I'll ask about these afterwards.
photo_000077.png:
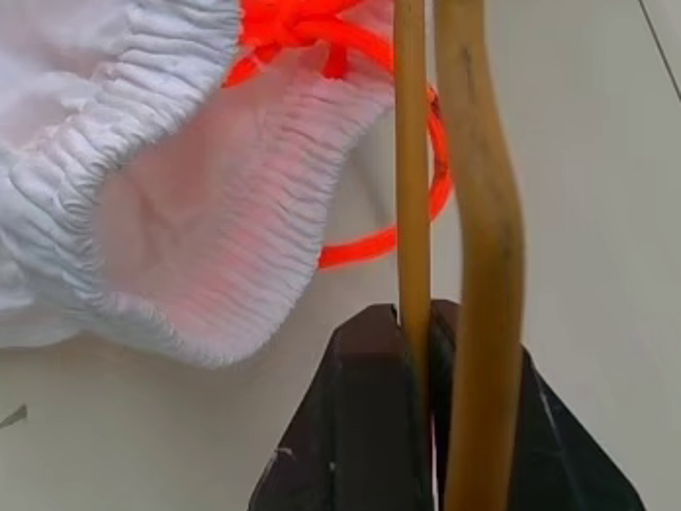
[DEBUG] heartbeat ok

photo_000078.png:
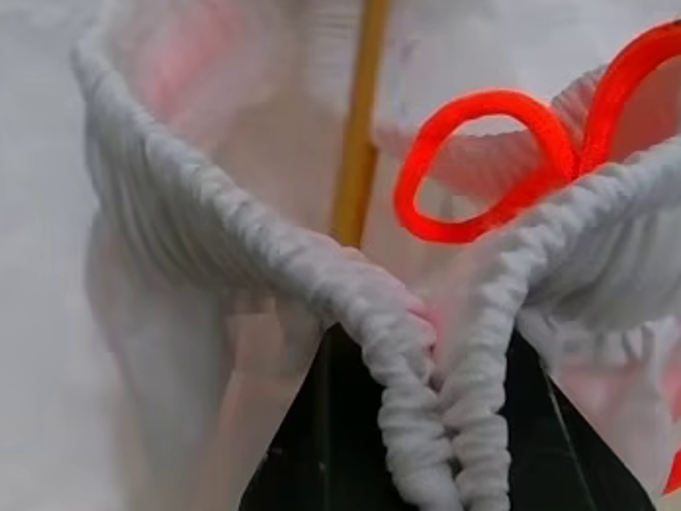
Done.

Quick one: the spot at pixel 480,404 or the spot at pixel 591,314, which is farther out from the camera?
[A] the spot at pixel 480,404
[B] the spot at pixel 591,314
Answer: B
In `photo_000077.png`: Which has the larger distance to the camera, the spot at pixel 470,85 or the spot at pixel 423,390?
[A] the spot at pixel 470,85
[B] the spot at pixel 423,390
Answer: B
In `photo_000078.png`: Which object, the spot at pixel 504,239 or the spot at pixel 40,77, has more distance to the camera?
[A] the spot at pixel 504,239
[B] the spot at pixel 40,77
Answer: B
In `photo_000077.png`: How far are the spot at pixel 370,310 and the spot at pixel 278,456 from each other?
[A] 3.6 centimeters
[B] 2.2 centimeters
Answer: B
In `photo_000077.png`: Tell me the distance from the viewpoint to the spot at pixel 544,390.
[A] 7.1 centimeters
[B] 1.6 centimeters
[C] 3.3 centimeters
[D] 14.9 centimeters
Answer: A
